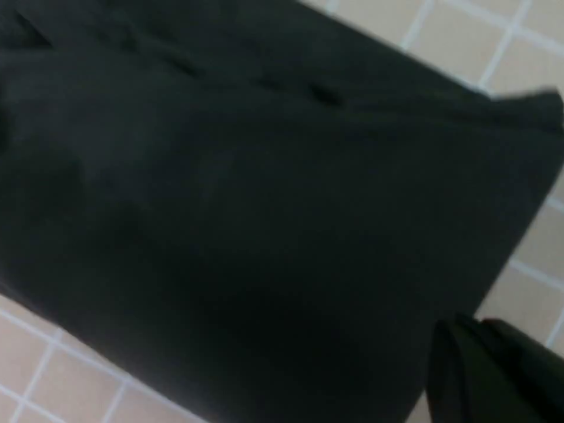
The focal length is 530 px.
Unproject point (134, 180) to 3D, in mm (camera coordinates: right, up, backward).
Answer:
(-83, 17, -300)

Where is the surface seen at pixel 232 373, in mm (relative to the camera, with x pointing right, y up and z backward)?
(-27, -89, -289)

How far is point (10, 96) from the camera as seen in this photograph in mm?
312

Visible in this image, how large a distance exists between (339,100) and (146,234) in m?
0.131

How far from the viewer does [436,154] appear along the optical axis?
0.948ft

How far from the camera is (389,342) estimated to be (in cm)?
28.5

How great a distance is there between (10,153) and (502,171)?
272 millimetres

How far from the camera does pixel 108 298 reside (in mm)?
295

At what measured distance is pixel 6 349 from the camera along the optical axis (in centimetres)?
30.5

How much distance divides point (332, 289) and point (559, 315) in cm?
11.8

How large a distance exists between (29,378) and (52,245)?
3.05 inches

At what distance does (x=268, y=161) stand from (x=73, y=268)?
4.91 inches

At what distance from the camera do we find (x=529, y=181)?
286mm

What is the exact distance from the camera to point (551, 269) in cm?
28.3

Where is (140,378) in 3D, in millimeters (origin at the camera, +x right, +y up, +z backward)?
(-81, -95, -302)

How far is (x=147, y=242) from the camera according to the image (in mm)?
299

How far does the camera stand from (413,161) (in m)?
0.290

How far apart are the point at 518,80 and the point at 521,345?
0.232m
